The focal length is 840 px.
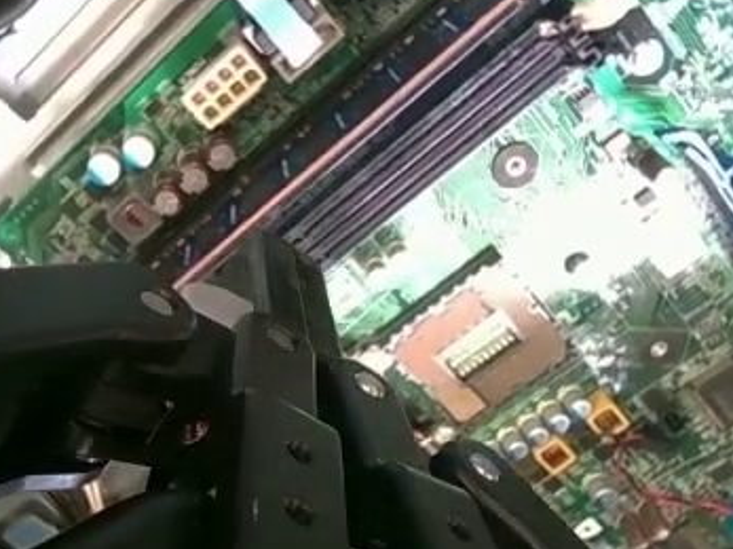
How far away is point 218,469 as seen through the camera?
88mm

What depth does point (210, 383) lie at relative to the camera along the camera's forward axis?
0.11m

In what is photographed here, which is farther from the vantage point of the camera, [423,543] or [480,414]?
[480,414]

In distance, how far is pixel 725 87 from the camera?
221mm

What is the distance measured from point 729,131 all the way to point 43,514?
231 millimetres

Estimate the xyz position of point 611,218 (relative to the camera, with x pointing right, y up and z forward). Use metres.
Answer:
(0.064, 0.015, 0.233)

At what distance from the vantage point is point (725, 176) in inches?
8.57

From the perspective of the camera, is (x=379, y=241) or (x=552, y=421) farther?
(x=552, y=421)

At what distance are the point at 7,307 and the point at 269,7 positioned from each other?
107 mm

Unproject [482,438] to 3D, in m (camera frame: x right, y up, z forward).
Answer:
(0.034, -0.050, 0.258)

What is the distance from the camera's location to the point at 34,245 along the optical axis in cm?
21.1

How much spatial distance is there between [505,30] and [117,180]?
10.0 centimetres

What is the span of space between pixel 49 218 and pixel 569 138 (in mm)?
134

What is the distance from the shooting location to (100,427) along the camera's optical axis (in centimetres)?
10.4

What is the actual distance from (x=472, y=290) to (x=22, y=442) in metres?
0.16

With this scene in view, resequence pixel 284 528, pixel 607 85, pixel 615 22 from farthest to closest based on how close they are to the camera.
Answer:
pixel 607 85 > pixel 615 22 > pixel 284 528

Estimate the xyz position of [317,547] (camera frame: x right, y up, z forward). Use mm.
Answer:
(-5, -26, 78)

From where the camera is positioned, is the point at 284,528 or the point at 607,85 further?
the point at 607,85

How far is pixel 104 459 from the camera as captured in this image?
10.2cm

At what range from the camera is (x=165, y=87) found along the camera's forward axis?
19.8 centimetres

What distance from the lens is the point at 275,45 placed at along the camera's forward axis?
178 millimetres

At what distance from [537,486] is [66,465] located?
0.20 meters

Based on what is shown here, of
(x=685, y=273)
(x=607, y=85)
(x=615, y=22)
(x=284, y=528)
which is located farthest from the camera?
(x=685, y=273)
